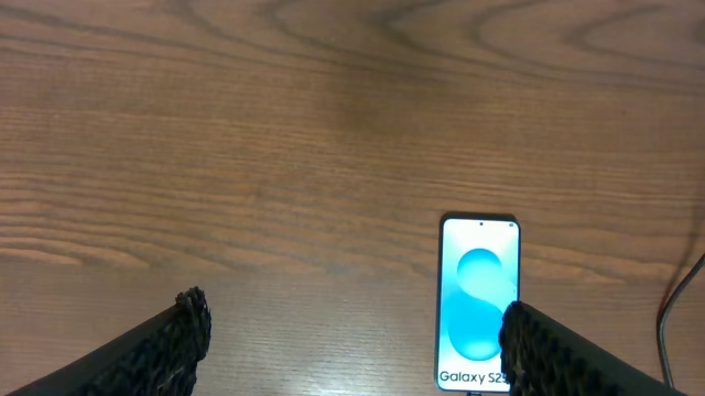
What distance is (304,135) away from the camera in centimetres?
34.0

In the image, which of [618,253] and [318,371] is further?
[618,253]

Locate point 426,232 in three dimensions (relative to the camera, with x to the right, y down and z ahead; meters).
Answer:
(0.068, 0.032, 0.338)

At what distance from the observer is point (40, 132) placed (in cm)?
32.9

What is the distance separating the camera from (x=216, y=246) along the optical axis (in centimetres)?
32.8

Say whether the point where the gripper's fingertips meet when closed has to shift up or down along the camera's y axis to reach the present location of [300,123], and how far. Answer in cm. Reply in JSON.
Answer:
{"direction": "up", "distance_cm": 10.5}

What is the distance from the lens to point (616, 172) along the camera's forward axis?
1.155 ft

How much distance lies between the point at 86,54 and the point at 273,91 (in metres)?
0.181

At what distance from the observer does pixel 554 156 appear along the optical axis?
350mm

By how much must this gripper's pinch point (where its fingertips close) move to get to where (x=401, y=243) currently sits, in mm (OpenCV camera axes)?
(44, 8, 241)

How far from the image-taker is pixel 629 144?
1.165ft

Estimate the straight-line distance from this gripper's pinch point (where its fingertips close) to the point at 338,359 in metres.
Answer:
0.257

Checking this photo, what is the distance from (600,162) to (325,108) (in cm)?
27.7

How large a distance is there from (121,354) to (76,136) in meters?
0.353

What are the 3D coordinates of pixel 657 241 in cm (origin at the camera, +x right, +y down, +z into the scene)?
(29.7, 4.2, 34.8)

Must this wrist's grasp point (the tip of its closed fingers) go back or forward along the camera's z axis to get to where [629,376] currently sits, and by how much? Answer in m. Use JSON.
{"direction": "back", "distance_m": 0.036}

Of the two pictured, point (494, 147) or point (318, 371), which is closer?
point (318, 371)

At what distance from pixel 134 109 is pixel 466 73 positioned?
0.321 meters

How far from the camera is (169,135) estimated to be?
33.4 cm

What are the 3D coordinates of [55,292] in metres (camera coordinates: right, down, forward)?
(-0.270, 0.084, 0.319)

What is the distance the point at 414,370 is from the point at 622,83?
353 millimetres

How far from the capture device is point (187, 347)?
9.1 cm

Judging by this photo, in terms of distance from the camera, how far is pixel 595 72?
14.16 inches

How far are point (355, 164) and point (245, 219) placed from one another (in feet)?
0.376

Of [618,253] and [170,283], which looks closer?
[170,283]
